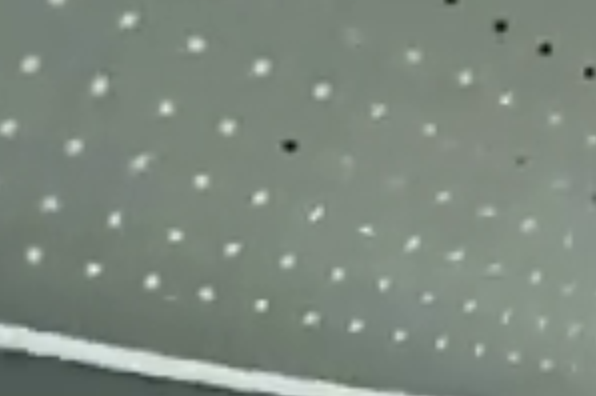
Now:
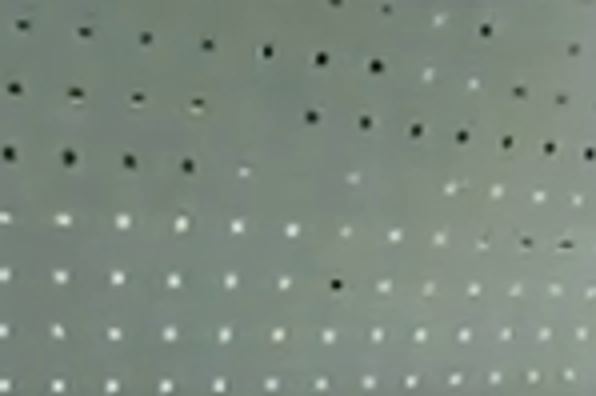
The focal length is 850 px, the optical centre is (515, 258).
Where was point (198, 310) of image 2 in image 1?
[148, 198]
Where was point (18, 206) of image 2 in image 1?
out of view
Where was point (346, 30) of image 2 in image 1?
out of view
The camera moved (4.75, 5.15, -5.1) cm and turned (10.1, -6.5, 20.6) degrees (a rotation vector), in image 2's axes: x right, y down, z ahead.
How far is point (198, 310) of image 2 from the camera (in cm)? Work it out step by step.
Match in image 1: (148, 198)
Lens distortion: too large to triangulate
Depth by eye ~ 36.0 cm
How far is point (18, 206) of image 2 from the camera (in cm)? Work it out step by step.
Match in image 1: out of view, so can't triangulate
Depth by eye ~ 30.2 cm
